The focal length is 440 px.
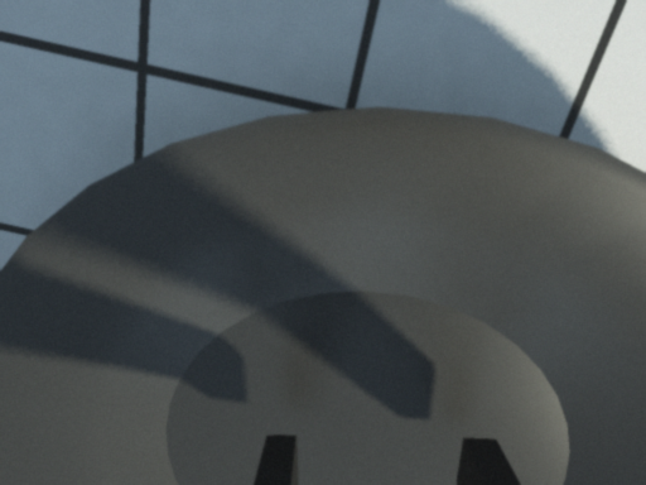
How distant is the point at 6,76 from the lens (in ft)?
0.264

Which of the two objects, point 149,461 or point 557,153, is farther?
point 149,461

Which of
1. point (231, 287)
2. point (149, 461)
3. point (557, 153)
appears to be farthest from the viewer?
point (149, 461)

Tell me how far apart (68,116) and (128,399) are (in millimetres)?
61

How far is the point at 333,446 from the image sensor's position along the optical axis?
104mm

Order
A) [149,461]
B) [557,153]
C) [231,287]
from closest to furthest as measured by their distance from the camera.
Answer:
[557,153] < [231,287] < [149,461]

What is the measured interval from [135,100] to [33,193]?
31 millimetres

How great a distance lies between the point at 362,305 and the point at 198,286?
0.106 ft

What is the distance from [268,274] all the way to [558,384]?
0.064 metres

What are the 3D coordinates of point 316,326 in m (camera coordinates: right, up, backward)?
(-0.001, -0.017, -0.091)

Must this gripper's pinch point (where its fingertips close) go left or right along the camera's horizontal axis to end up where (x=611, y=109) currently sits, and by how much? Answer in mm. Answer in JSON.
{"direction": "right", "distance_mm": 38}

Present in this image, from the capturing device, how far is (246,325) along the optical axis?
92mm

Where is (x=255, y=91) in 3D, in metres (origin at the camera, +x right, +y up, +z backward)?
(-0.012, 0.027, -0.078)

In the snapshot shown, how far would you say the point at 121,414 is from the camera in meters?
0.099

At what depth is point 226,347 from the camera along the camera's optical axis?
0.095m

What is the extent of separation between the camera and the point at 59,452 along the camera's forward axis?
0.320 ft

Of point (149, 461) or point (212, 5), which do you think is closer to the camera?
point (212, 5)

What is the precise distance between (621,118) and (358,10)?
0.159 ft

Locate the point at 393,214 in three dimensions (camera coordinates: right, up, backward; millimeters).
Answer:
(11, 5, -71)

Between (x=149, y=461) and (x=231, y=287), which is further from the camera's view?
(x=149, y=461)

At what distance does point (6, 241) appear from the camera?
94 mm

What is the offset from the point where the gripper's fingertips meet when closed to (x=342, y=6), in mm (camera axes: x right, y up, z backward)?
(-8, 84, 20)

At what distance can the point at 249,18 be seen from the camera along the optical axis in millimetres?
74

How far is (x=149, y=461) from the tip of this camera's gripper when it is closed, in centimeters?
5.7

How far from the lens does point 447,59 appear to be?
0.242 ft

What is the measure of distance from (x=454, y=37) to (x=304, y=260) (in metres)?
0.046
